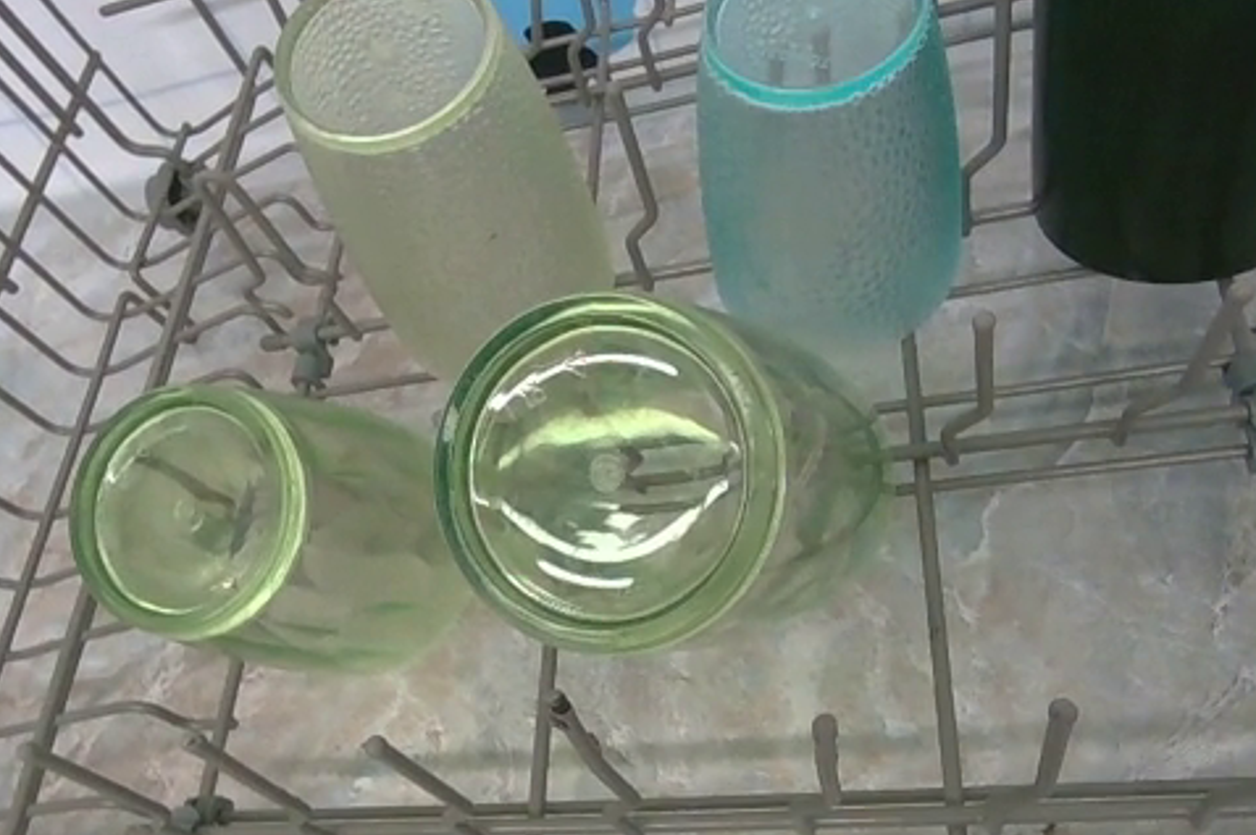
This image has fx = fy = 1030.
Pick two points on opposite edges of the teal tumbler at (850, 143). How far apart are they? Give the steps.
True span ≈ 6.6 cm
Endpoints: (697, 155), (956, 135)
Span in the image = √((956 − 697)² + (155 − 135)²) = 260 px
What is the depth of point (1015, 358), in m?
0.340
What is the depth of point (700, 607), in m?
0.166
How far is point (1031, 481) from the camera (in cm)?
31.7
